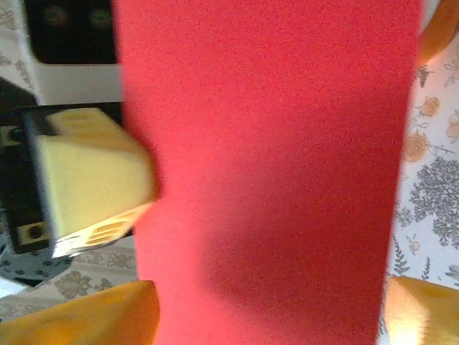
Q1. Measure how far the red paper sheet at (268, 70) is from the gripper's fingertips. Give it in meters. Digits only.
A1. 0.061

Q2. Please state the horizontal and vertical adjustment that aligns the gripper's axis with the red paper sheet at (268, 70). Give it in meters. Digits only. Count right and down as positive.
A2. (-0.001, -0.058)

